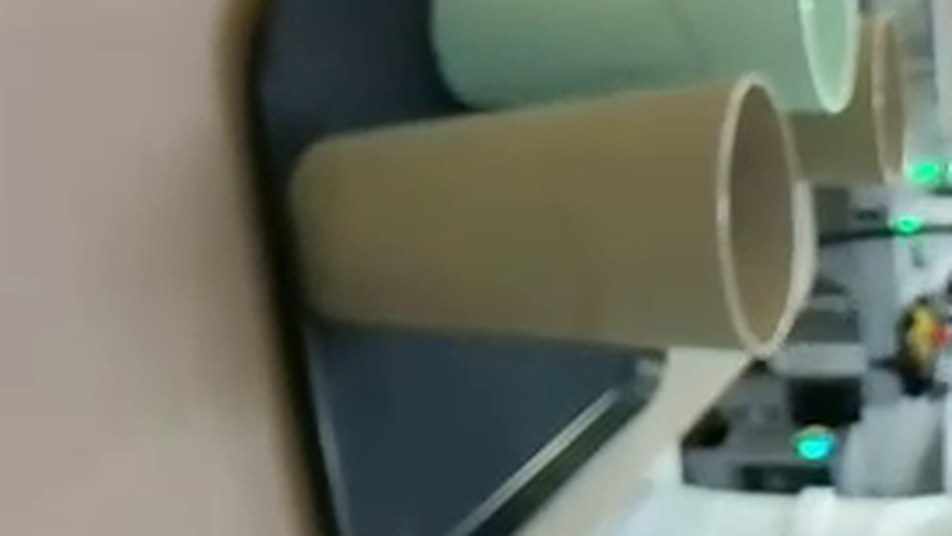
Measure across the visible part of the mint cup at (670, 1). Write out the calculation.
True size: about 17.7 cm
Edge pixels: (432, 1), (859, 1)
Size in pixels = 859 - 432 = 427 px
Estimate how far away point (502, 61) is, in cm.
50.0
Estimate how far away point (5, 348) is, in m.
0.306
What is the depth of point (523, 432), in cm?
58.6
